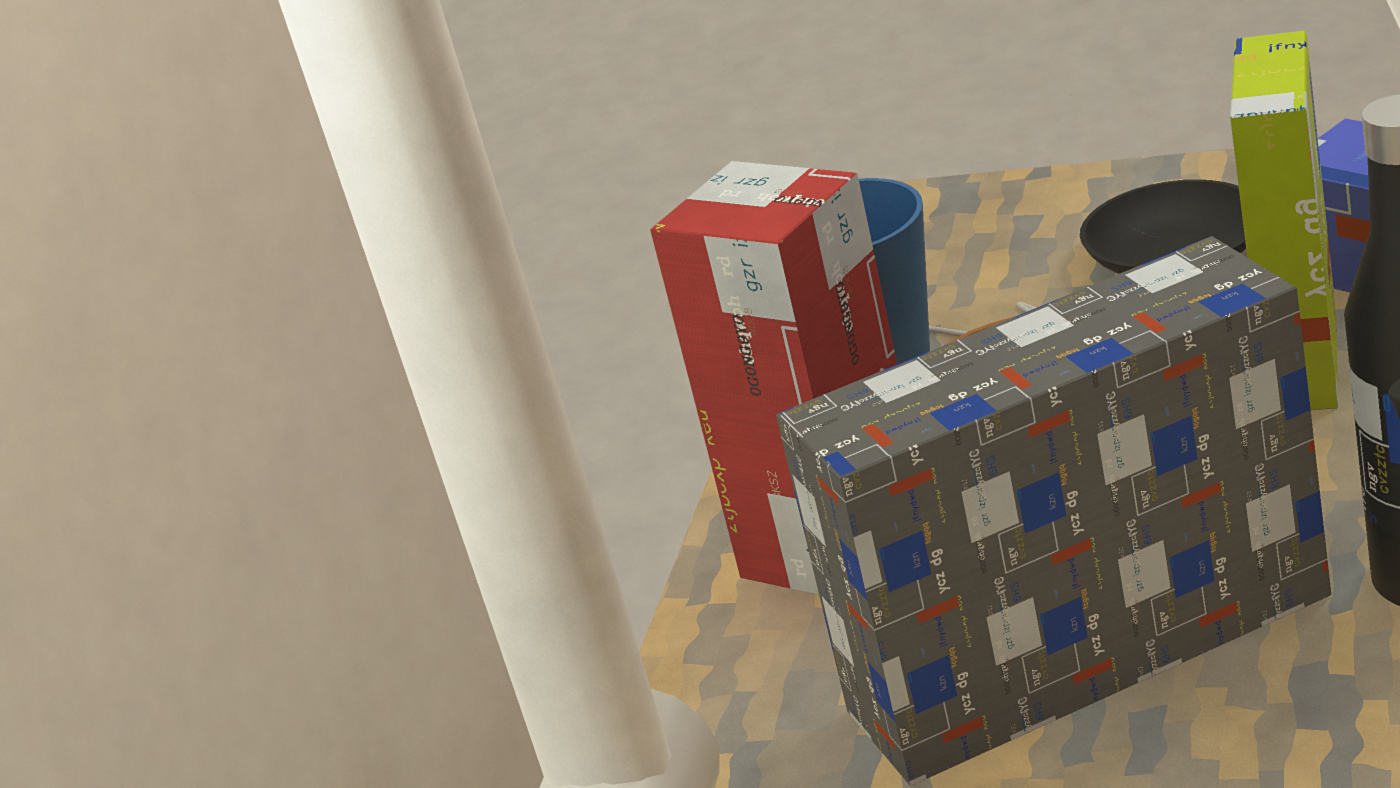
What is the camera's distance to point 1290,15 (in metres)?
3.77

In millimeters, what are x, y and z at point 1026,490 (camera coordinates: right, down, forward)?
(136, 40, 1011)

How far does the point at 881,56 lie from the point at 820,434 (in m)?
3.04

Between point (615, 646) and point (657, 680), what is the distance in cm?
34.3

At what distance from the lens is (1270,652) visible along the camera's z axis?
1076mm

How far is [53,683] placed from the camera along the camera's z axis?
3.909 feet

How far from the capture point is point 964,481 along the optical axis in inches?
39.24

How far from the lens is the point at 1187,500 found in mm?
1046

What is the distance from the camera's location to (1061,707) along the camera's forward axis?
41.96 inches

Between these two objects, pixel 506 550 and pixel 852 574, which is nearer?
pixel 506 550

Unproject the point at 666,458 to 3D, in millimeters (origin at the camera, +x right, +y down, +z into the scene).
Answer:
(-42, 81, 3040)

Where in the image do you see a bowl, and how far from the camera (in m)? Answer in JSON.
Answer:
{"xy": [1162, 222], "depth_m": 1.426}

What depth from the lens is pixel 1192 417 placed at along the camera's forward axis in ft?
3.38

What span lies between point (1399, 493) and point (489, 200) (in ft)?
1.60

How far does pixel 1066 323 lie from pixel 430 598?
69.1cm

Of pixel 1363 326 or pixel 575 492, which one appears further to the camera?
pixel 1363 326

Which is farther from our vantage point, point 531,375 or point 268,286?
point 268,286

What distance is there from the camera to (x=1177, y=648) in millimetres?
1078
